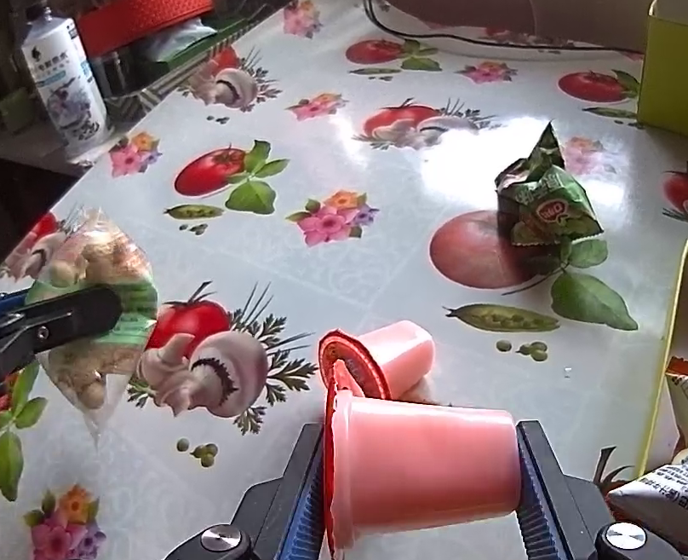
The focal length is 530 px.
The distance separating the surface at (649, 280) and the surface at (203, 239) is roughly 290 mm.
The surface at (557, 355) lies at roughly 236 mm from the camera.
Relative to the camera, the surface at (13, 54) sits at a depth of 778 mm.
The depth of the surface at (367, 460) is 99 mm.
